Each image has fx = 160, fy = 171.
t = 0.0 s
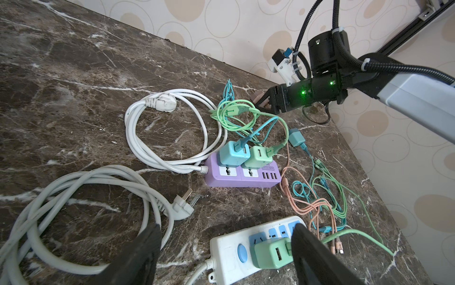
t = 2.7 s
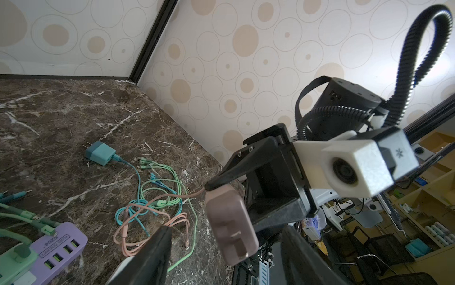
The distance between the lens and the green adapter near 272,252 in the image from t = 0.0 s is 0.20 m.
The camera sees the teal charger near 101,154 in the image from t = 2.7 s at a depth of 0.37 m.
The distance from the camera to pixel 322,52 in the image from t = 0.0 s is 0.34 m.
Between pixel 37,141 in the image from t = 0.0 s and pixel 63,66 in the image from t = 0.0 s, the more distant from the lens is pixel 63,66 in the image from t = 0.0 s.
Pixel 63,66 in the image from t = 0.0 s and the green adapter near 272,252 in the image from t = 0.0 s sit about 0.42 m from each other.
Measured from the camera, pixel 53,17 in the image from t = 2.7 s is 0.40 m away.
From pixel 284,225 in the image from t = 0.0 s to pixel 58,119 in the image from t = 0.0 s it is 0.38 m.
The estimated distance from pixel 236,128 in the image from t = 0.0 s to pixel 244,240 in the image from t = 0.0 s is 0.17 m.
